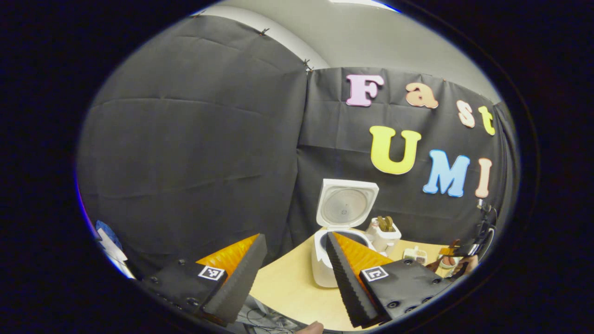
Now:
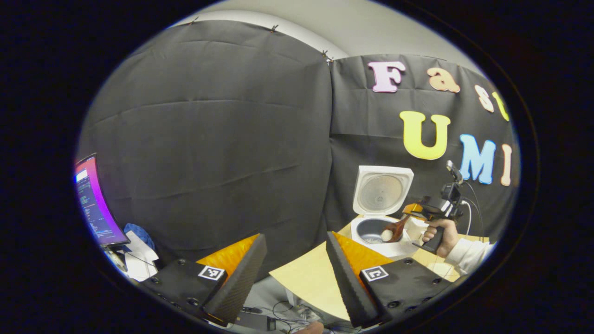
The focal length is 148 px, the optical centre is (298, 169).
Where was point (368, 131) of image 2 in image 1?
[336, 144]
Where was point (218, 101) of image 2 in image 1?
[190, 102]
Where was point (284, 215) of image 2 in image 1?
[246, 224]
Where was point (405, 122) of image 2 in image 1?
[374, 137]
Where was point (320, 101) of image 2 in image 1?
[291, 111]
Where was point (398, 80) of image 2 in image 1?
[374, 94]
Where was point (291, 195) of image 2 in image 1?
[253, 204]
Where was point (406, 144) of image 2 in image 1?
[373, 158]
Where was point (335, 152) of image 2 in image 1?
[301, 164]
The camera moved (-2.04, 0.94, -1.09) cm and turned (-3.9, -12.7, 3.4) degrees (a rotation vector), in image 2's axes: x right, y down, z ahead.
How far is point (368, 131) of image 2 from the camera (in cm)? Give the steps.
In image 1: (336, 144)
Lens distortion: too large to triangulate
Depth ≈ 95.4 cm
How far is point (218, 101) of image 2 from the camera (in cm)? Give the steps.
In image 1: (190, 102)
Lens distortion: too large to triangulate
Depth ≈ 53.6 cm
